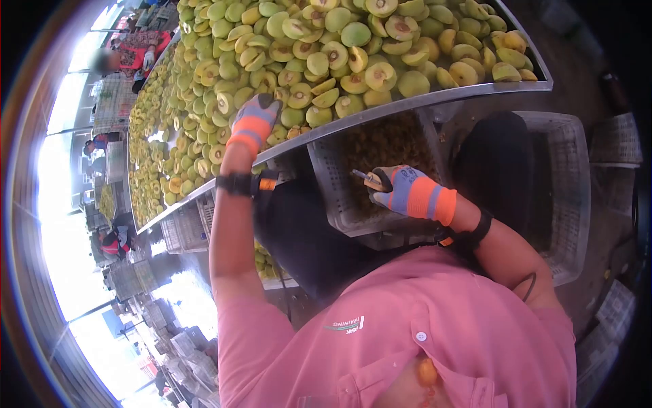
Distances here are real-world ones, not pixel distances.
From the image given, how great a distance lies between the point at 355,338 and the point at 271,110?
0.364 m

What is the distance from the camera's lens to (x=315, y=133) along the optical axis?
0.392 meters

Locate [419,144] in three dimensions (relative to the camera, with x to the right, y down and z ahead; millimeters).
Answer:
(319, -258, 679)

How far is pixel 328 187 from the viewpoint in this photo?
633 millimetres

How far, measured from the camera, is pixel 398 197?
0.982 ft

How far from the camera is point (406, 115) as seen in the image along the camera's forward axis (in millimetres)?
653

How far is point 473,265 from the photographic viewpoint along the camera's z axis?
30.1 centimetres

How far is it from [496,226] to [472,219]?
0.049 metres

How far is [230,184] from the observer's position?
0.292 m

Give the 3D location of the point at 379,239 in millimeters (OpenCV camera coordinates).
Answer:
(205, 97, 859)

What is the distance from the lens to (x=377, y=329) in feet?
0.660

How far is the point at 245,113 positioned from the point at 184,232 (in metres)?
1.188

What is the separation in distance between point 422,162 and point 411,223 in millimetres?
282

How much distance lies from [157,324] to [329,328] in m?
5.520

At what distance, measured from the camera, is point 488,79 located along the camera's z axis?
248 mm

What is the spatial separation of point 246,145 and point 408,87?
300 millimetres

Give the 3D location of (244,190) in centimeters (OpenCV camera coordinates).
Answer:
(-13.7, -4.1, 31.1)

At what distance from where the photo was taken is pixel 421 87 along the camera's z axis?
0.997ft
